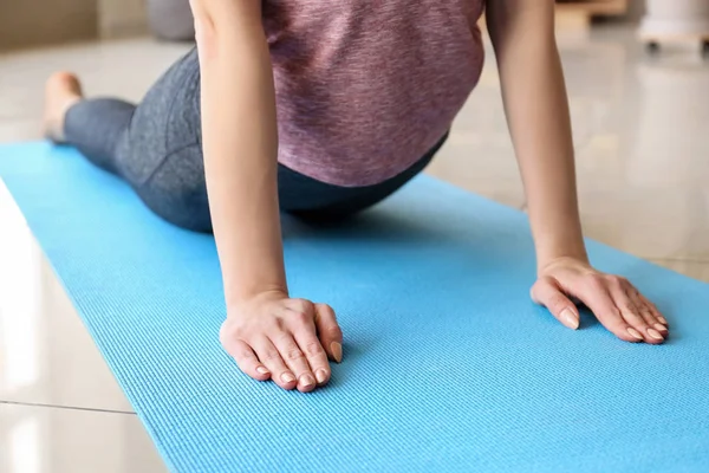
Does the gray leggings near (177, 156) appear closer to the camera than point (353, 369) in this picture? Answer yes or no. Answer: No
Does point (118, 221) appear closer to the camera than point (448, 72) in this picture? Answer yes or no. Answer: No
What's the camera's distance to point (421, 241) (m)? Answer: About 2.1 m
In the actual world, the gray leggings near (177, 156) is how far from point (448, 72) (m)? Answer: About 0.4 m
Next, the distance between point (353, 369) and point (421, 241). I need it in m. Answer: About 0.5 m
